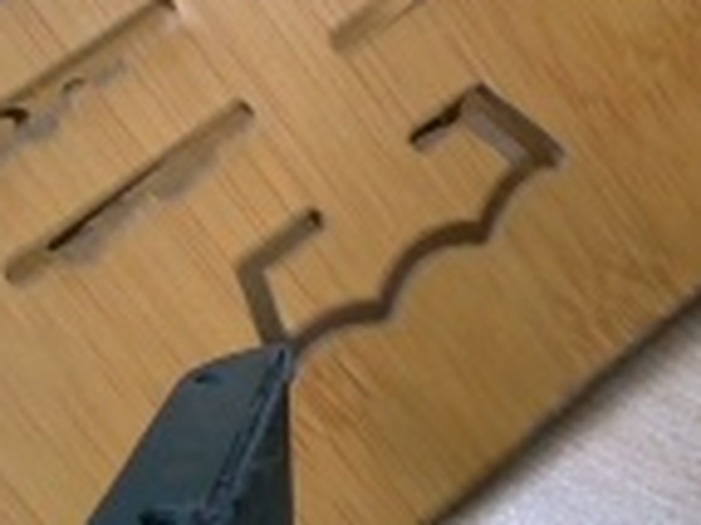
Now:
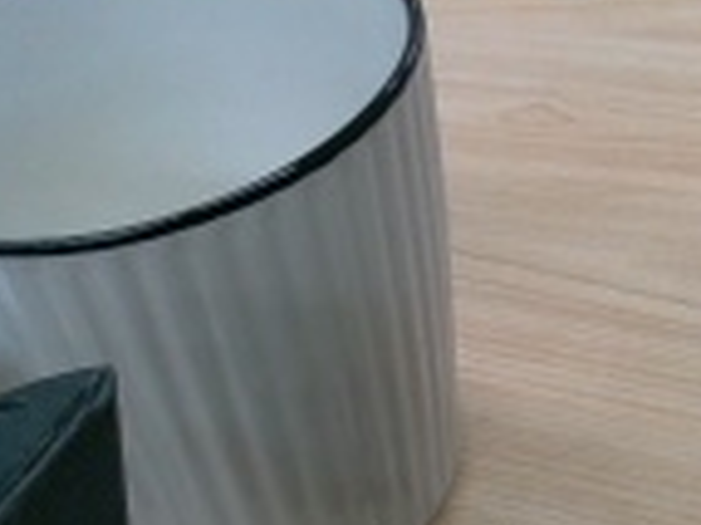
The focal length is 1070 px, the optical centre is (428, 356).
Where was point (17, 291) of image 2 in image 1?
out of view
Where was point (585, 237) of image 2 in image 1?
out of view
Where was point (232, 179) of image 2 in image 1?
out of view
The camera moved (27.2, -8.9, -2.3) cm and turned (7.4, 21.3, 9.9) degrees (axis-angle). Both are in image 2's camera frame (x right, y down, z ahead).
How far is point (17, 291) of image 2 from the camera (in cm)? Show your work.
In image 1: out of view, so can't triangulate
Estimated depth ≈ 12.9 cm
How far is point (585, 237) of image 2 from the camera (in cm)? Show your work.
In image 1: out of view, so can't triangulate
Estimated depth ≈ 26.4 cm
